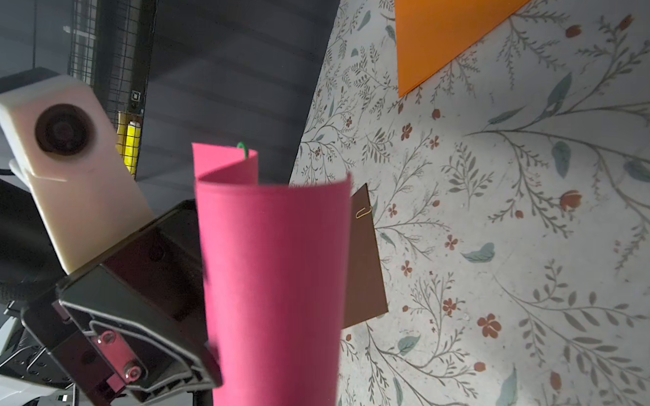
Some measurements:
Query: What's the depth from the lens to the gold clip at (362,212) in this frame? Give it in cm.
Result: 41 cm, roughly.
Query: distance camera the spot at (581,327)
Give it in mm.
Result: About 199 mm.
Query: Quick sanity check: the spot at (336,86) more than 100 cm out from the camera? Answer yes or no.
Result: no
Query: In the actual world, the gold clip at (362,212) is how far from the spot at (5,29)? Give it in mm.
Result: ~564 mm
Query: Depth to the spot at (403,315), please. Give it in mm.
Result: It's about 319 mm away.
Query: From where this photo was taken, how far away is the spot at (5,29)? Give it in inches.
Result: 18 in.
